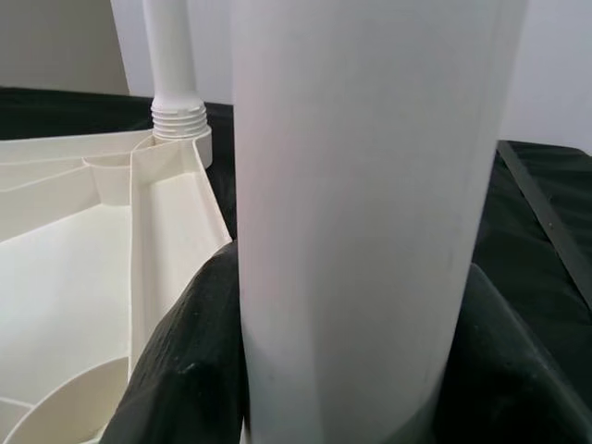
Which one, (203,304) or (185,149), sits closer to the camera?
(203,304)

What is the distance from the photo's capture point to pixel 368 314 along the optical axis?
0.053 metres

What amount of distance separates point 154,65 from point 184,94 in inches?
1.44

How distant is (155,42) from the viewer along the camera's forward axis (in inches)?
12.45

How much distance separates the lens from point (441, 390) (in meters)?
0.061

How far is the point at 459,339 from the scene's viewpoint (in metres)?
0.058

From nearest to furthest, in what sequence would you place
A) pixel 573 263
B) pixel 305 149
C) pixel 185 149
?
pixel 305 149 < pixel 573 263 < pixel 185 149

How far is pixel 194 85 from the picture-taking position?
13.13 inches

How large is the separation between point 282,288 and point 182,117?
12.05 inches

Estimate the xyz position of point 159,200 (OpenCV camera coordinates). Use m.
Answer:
(-0.102, -0.009, 0.281)

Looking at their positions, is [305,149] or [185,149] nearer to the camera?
[305,149]

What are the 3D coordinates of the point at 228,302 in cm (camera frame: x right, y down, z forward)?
(-1.1, 1.5, 6.2)

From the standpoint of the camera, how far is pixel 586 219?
279 mm

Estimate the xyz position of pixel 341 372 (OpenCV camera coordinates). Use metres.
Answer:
(0.007, 0.024, 0.055)

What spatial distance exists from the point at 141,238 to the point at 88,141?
146 mm

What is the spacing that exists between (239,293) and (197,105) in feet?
0.991

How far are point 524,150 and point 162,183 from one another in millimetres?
378

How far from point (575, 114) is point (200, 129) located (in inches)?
16.10

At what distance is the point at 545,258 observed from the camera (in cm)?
24.2

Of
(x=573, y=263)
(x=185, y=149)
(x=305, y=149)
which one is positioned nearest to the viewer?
(x=305, y=149)

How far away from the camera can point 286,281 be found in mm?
54

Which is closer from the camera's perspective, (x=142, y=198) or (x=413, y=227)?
(x=413, y=227)

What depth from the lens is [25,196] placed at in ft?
0.883
